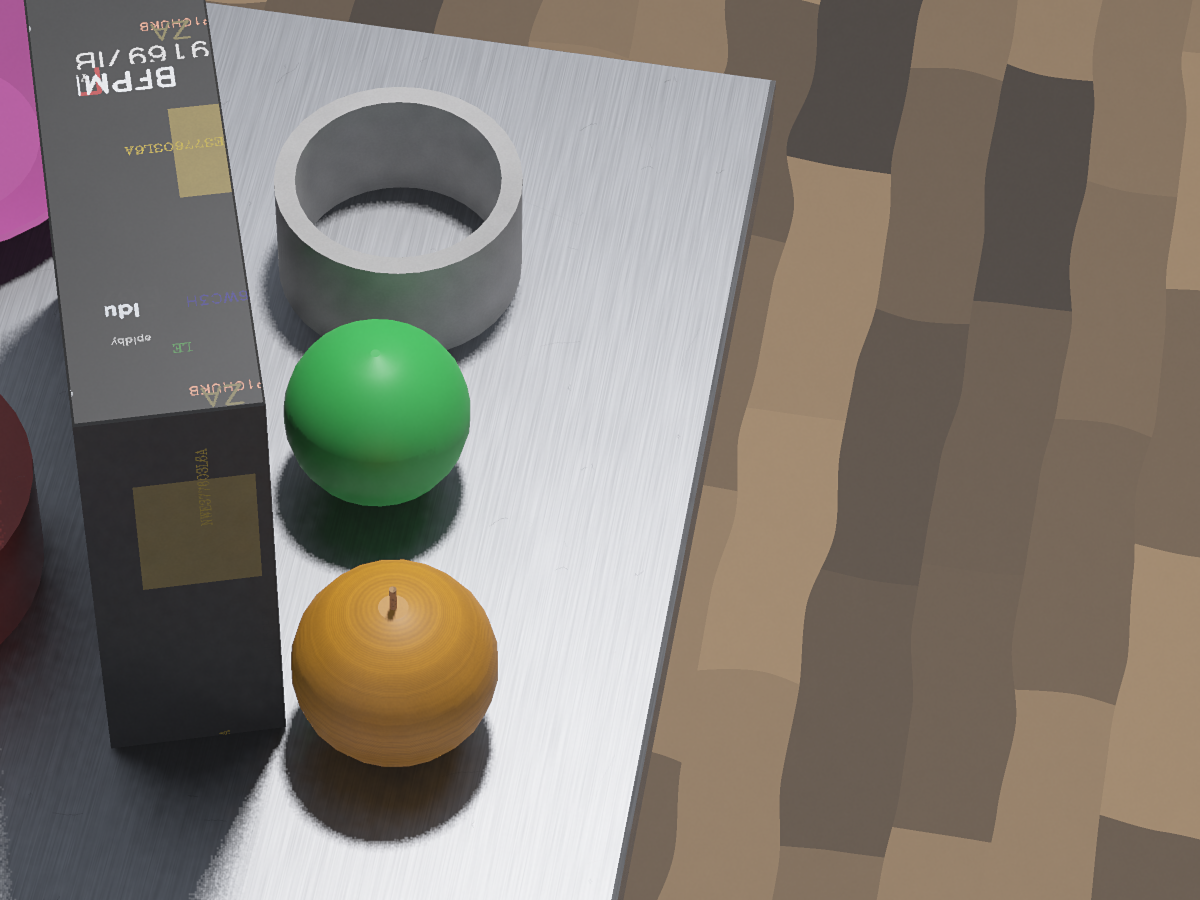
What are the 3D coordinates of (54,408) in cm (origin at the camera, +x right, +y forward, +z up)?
(-19.9, 158.5, 1.5)

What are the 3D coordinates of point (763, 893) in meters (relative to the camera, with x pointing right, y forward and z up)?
(0.082, 2.181, -0.223)

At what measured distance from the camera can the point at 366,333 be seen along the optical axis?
1526mm

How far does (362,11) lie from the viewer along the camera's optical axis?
2.549m

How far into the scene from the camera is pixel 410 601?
4.774ft

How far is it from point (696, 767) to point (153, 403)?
907 millimetres

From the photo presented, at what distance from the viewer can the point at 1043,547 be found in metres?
2.318

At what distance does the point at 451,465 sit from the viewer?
153.8 centimetres

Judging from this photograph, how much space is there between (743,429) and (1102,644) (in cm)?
23.3

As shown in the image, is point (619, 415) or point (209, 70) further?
point (619, 415)

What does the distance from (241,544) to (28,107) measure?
12.62 inches

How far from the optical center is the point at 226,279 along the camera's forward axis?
1.389 meters

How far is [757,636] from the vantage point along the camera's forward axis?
2.278 meters

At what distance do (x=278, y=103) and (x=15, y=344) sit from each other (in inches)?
6.01

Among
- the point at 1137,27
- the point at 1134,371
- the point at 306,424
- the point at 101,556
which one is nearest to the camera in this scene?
the point at 101,556

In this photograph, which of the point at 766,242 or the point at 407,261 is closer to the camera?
the point at 407,261

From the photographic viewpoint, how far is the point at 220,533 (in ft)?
4.617

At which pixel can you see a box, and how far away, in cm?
(159, 367), 136.6 cm
